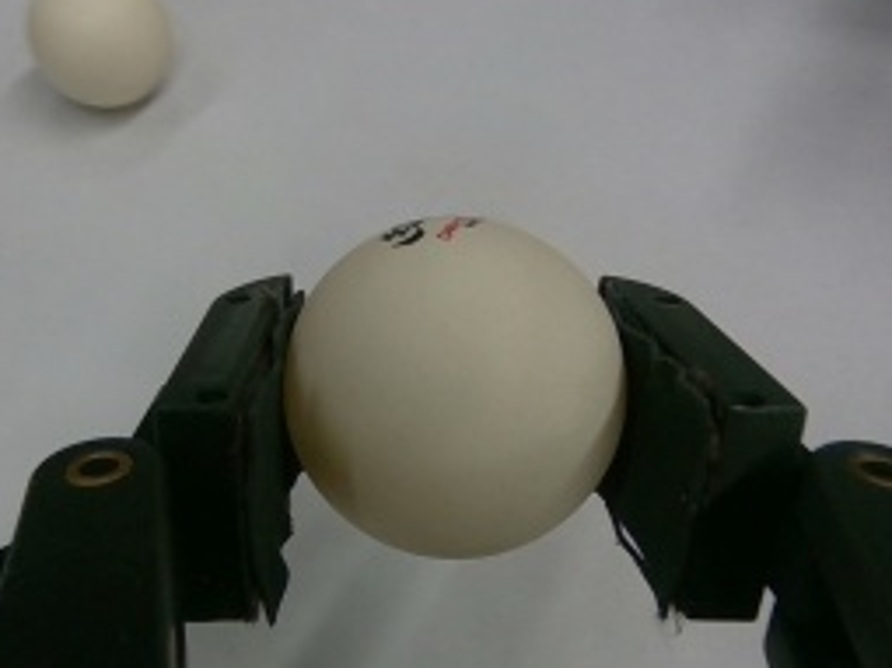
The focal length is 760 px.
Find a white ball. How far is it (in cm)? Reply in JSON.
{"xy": [452, 386], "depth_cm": 6.7}
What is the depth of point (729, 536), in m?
0.07
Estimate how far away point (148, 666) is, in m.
0.05
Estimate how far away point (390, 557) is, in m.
0.16
